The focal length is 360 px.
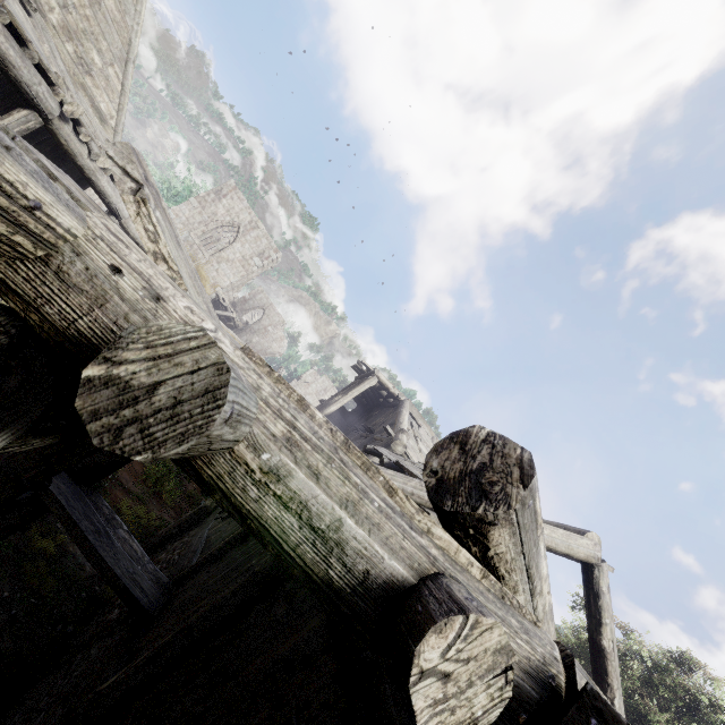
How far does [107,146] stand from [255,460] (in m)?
2.27

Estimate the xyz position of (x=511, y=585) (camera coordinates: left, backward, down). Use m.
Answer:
(-0.71, -1.72, 1.05)

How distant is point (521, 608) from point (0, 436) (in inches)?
78.2

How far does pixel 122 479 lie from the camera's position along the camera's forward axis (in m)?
11.6

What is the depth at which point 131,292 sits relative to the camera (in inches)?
46.0

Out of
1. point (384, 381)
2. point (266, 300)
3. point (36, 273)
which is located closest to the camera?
point (36, 273)

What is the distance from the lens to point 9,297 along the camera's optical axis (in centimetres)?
113

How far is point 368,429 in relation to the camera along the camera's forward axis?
17.7 meters

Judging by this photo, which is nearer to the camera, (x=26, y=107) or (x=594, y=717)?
(x=594, y=717)

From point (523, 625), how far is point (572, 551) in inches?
263

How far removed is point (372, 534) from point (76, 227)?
4.49ft

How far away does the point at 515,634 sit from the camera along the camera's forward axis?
133 centimetres

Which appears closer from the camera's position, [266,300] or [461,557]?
[461,557]

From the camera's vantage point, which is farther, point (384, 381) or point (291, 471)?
point (384, 381)

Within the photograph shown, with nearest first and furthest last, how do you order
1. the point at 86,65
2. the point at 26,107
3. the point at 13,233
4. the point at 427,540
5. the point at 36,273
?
the point at 13,233
the point at 36,273
the point at 427,540
the point at 26,107
the point at 86,65

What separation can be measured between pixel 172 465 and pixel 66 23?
14.8 m

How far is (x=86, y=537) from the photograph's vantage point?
4.28m

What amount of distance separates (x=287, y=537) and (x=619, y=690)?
355 inches

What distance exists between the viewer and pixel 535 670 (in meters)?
1.29

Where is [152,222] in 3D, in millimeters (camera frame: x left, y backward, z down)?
(1254, -2164, -835)

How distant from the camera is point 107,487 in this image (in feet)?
34.4

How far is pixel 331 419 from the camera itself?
23.6m

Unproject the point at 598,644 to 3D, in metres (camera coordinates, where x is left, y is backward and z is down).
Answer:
(-4.35, -6.68, 5.18)
